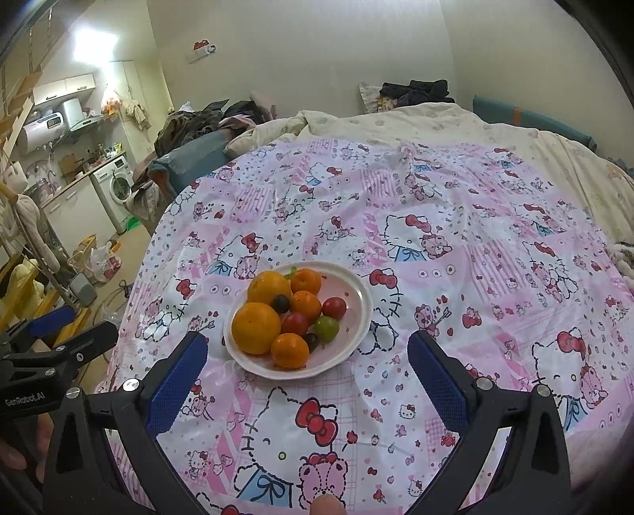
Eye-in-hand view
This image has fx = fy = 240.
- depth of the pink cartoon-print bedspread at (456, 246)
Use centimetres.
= 33
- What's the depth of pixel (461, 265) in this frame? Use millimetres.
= 309
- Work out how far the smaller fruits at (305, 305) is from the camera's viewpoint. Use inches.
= 12
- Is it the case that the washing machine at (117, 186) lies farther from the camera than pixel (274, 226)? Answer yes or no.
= Yes
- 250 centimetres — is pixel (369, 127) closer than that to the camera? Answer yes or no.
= Yes
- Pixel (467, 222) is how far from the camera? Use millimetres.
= 352
